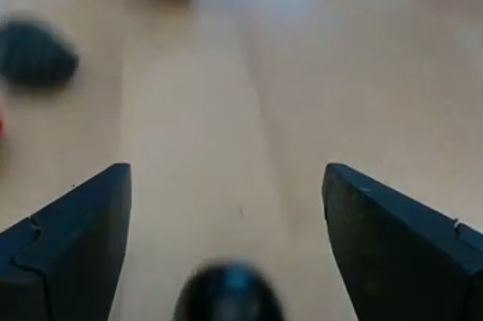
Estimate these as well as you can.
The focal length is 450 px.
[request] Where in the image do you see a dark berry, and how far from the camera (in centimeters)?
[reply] (227, 307), 9.5 centimeters
